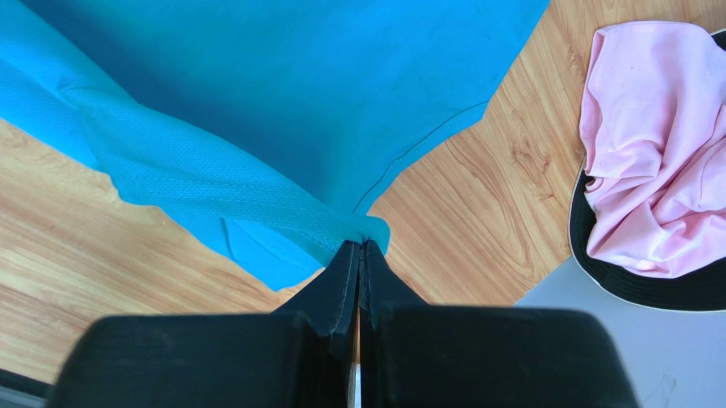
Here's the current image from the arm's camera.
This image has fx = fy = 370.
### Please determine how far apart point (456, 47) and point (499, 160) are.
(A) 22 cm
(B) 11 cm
(B) 11 cm

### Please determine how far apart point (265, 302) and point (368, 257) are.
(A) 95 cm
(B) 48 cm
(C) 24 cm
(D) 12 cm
(C) 24 cm

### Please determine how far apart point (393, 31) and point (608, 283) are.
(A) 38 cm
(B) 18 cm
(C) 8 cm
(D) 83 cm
(A) 38 cm

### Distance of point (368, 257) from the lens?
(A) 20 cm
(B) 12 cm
(B) 12 cm

